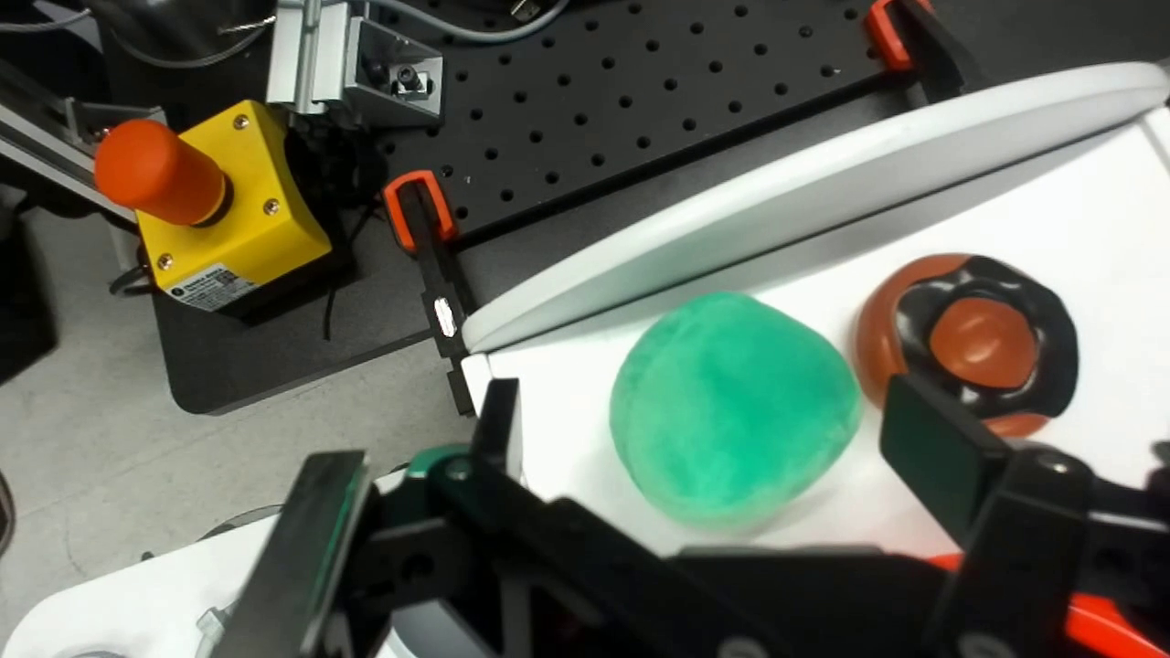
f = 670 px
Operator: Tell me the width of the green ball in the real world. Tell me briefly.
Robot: Close to 6.3 cm.
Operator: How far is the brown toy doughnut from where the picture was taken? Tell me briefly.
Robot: It's 19.5 cm away.
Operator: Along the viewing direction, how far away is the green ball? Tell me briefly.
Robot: I'd say 16.4 cm.
